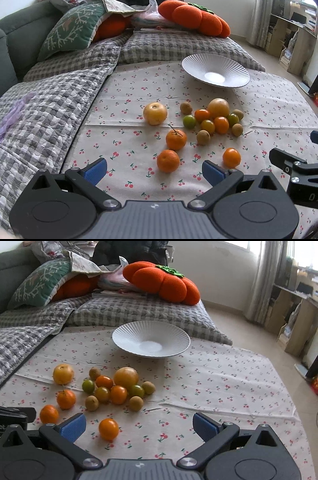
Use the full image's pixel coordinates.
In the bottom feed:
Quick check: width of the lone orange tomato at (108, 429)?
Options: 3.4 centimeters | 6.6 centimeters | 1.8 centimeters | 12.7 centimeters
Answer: 3.4 centimeters
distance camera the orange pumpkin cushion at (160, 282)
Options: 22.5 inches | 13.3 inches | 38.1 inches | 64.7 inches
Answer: 22.5 inches
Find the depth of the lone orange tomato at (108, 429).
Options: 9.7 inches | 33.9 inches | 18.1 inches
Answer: 9.7 inches
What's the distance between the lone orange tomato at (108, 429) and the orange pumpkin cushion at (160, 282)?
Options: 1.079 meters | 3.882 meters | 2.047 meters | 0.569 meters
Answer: 0.569 meters
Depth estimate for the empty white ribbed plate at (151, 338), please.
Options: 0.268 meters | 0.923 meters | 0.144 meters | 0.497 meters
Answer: 0.497 meters
